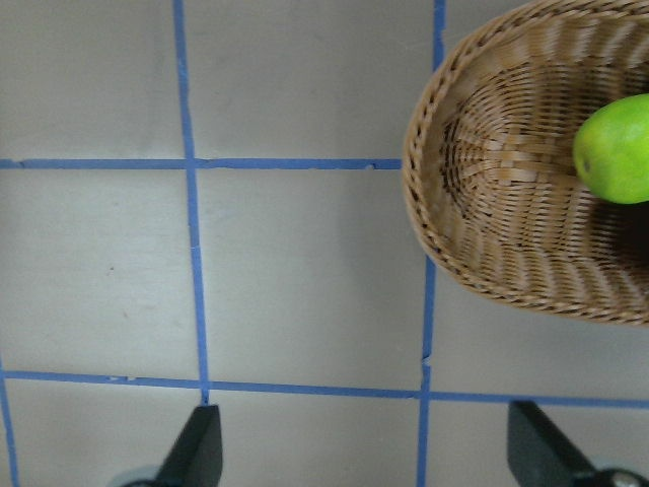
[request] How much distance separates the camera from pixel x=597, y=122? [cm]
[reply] 35.7 centimetres
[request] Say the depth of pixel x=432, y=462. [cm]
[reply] 51.0 centimetres
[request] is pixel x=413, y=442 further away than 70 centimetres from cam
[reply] no
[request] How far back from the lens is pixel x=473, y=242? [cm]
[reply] 42.3 centimetres
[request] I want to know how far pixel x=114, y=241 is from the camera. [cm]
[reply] 49.1 centimetres
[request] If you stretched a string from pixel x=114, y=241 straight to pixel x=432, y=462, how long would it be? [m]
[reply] 0.412 metres
